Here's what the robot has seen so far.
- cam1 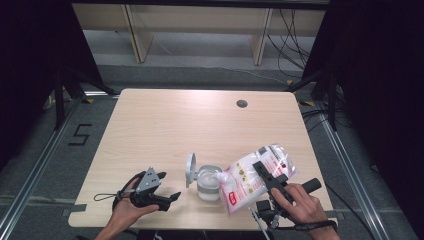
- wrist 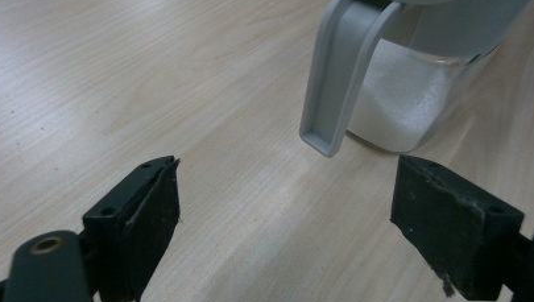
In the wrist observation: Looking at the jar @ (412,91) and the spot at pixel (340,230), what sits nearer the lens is the spot at pixel (340,230).
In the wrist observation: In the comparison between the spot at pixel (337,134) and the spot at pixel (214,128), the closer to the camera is the spot at pixel (337,134).
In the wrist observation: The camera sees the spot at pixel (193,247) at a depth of 14.3 centimetres.
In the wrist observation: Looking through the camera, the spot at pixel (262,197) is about 15.9 centimetres away.
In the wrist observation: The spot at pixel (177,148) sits 18.0 centimetres from the camera.
